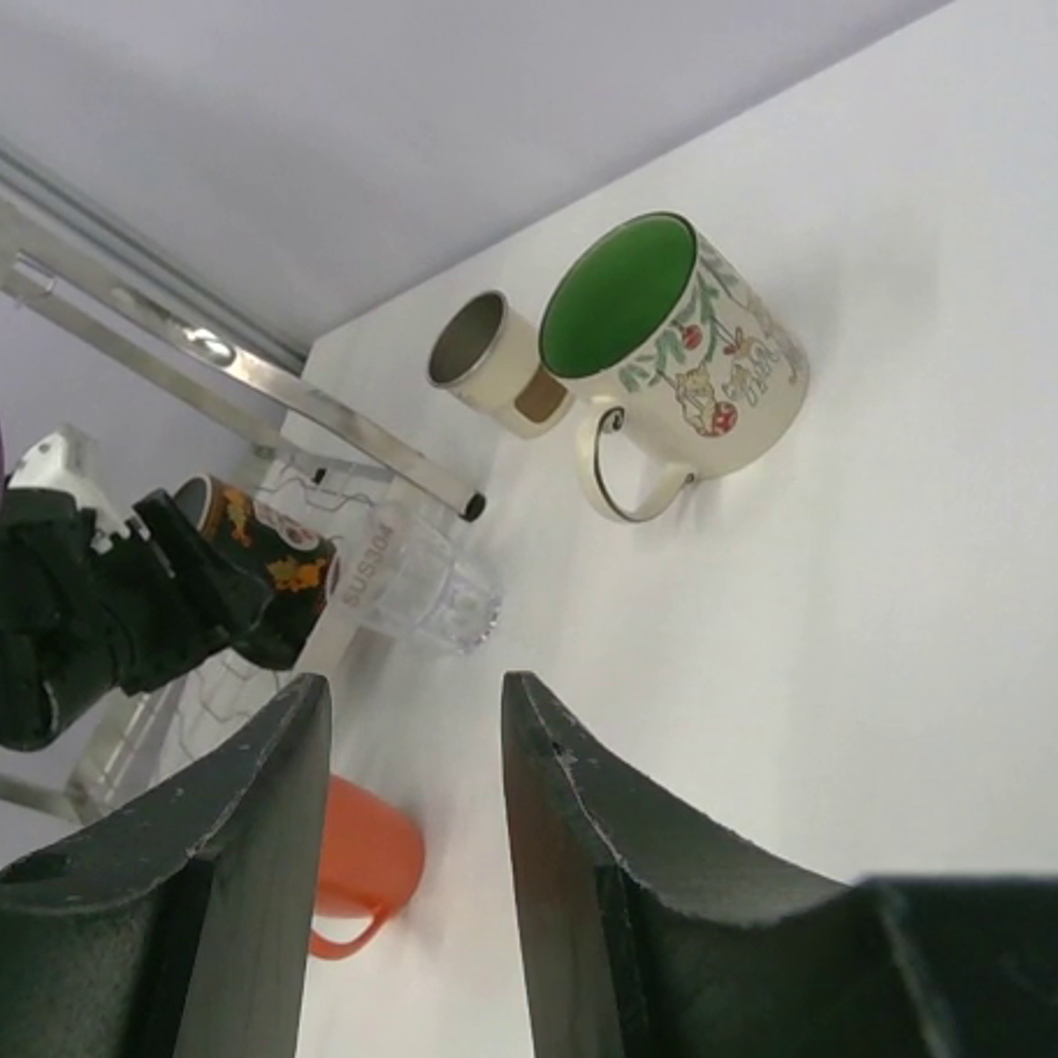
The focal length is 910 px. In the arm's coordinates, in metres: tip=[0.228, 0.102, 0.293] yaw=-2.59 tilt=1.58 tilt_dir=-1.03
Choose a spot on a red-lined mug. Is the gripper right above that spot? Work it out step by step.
Red-lined mug: pixel (372, 864)
Spot straight below the gripper: (1028, 1012)
Error right in the image ≈ -0.290 m
Error up in the image ≈ 0.127 m
Image right, in the arm's axes = (cos(yaw), sin(yaw)) = (cos(-2.59), sin(-2.59)) = (-0.852, -0.524)
Image up, in the arm's axes = (-sin(yaw), cos(yaw)) = (0.524, -0.852)
Move = error right · image right + error up · image up = -0.290 · (-0.852, -0.524) + 0.127 · (0.524, -0.852) = (0.314, 0.044) m
Target = tip + move = (0.228, 0.102) + (0.314, 0.044) = (0.542, 0.146) m
Distance to move = √(0.314² + 0.044²) = 0.317 m
Lined up (within 0.02 m)? 0.317 ≥ 0.02, so no
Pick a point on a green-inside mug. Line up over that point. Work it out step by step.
Green-inside mug: pixel (655, 335)
Spot straight below the gripper: (1028, 1012)
Error right in the image ≈ -0.014 m
Error up in the image ≈ 0.279 m
Image right, in the arm's axes = (cos(yaw), sin(yaw)) = (cos(-2.59), sin(-2.59)) = (-0.852, -0.524)
Image up, in the arm's axes = (-sin(yaw), cos(yaw)) = (0.524, -0.852)
Move = error right · image right + error up · image up = -0.014 · (-0.852, -0.524) + 0.279 · (0.524, -0.852) = (0.158, -0.230) m
Target = tip + move = (0.228, 0.102) + (0.158, -0.230) = (0.386, -0.128) m
Distance to move = √(0.158² + (-0.230)²) = 0.279 m
Lined up already (within 0.02 m)? 0.279 ≥ 0.02, so no
